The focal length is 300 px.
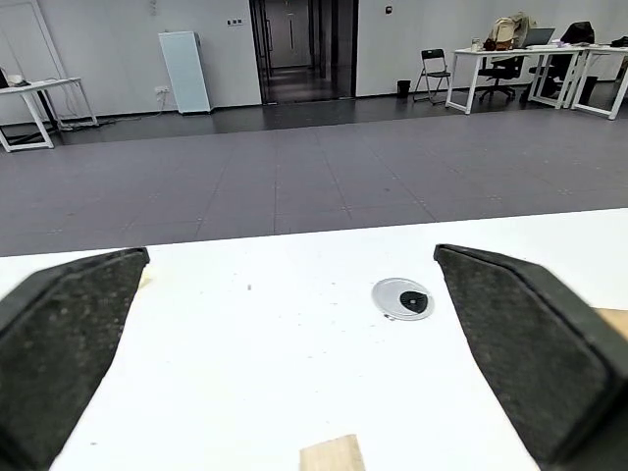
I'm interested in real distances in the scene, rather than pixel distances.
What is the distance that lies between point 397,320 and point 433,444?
0.11 m

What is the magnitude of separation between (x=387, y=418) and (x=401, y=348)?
65mm

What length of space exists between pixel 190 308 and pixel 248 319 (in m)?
0.07

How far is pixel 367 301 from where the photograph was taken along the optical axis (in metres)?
0.32

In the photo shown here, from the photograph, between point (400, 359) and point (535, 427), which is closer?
point (535, 427)

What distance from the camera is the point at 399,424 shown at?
0.21m

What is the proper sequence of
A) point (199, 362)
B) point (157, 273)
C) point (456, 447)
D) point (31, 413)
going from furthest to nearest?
point (157, 273)
point (199, 362)
point (456, 447)
point (31, 413)

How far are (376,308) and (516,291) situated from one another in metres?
0.26

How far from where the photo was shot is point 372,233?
0.44 metres

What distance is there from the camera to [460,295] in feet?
0.28

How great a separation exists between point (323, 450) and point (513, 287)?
0.19 meters

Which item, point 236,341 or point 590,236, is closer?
point 236,341

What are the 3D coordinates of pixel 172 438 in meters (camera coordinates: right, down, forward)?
(-0.101, 0.142, 0.219)

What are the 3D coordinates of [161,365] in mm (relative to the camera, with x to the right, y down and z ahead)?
(-135, 110, 273)

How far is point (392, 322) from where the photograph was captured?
0.966 feet

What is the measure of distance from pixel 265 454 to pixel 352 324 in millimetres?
134

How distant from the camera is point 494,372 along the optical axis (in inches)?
2.89

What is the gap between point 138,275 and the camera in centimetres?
9.4

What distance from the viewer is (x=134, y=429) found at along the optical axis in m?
0.23

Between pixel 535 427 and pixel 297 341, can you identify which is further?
pixel 297 341

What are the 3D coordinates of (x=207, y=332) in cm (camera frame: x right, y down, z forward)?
(-10.4, 8.8, 30.3)

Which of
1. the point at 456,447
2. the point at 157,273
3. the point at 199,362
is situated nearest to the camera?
the point at 456,447

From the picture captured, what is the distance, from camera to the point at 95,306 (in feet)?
0.24
